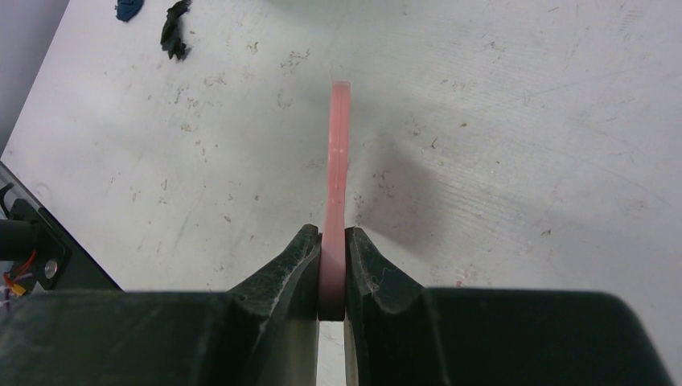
distance camera pixel (619, 30)
I'd say 25.7 centimeters.
distance camera pixel (481, 39)
I'd say 30.1 centimeters.
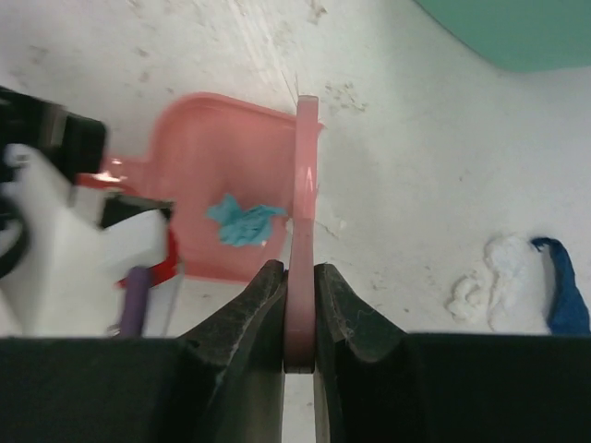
distance camera pixel (50, 24)
I'd say 28.8 centimeters.
distance camera pixel (467, 220)
I'd say 36.3 centimeters.
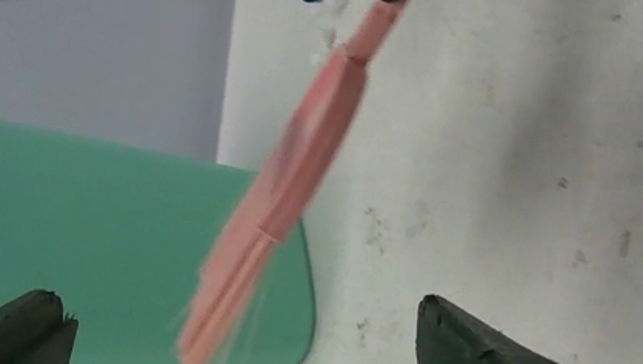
distance camera pixel (393, 314)
I'd say 43.2 centimeters.
distance camera pixel (140, 177)
I'd say 49.7 centimeters.
